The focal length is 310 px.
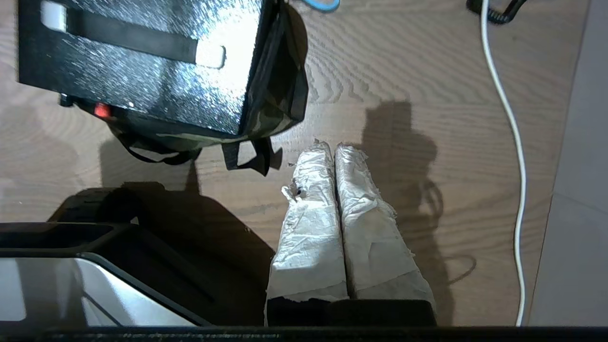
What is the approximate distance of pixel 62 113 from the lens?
516mm

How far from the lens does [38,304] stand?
30.3 cm

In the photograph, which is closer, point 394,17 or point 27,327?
point 27,327

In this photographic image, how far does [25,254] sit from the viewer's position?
11.49 inches

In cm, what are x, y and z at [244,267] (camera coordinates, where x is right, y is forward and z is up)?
(-11.2, 56.3, -17.5)

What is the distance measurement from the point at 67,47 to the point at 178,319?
0.322 metres

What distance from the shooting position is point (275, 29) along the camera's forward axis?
347 mm

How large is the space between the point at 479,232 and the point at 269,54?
1.510 feet

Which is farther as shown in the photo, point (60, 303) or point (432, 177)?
point (432, 177)

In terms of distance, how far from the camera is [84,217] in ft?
1.383

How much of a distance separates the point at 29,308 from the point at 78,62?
0.266 meters

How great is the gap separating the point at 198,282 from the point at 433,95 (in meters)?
0.437

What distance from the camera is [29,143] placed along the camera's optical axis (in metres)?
0.533

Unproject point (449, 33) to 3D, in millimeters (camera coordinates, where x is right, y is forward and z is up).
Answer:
(219, 459, 210)

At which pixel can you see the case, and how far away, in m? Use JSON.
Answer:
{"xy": [143, 80], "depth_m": 0.345}

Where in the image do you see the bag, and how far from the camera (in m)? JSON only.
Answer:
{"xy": [273, 107], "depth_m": 0.393}

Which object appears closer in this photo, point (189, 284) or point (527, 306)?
point (189, 284)

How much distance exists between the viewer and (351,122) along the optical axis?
1.629 ft

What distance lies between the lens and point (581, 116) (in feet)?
1.506
